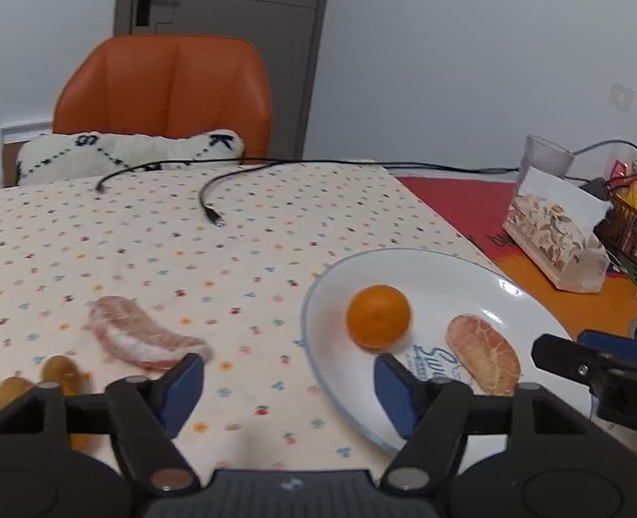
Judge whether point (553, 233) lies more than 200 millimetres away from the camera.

Yes

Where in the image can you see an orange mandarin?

(378, 316)

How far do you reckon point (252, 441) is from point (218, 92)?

740 millimetres

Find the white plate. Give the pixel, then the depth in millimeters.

(475, 277), 317 millimetres

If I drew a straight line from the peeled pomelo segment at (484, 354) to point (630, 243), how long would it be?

512 millimetres

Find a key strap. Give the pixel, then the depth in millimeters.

Not found

